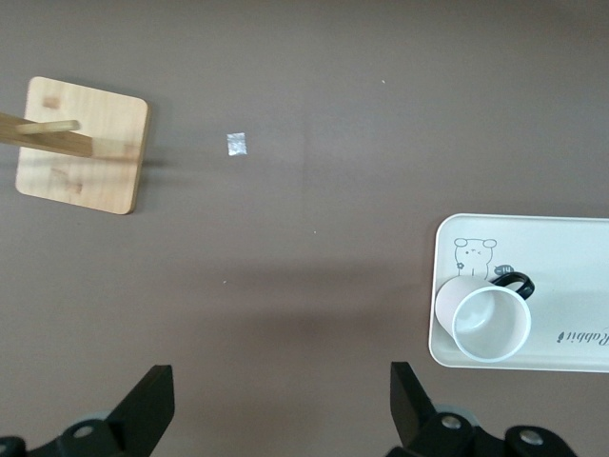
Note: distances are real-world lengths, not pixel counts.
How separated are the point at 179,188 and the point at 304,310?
24.5cm

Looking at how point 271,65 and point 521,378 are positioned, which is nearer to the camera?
point 271,65

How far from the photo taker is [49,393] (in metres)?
0.537

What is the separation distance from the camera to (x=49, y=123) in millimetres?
354

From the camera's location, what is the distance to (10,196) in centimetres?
51.2

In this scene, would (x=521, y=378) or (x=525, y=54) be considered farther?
(x=521, y=378)

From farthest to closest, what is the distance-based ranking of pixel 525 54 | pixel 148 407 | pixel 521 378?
pixel 521 378, pixel 525 54, pixel 148 407

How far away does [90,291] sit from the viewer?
52.3cm

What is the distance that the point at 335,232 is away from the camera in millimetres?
515

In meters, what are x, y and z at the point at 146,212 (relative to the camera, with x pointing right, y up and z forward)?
(-0.225, 0.028, 0.513)

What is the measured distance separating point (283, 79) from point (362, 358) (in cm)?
40.5

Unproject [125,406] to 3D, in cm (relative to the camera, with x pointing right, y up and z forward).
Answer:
(-5.9, -5.6, 11.7)

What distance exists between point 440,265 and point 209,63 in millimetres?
420

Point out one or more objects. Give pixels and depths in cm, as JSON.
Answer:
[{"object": "cup", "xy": [488, 320], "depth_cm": 52.1}, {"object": "tray", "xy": [552, 244], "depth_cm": 51.3}]

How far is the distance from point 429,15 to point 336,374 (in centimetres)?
51.2

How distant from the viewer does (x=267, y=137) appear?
50.3 cm

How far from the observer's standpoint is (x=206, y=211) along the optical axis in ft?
1.682

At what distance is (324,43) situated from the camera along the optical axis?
49.3 centimetres
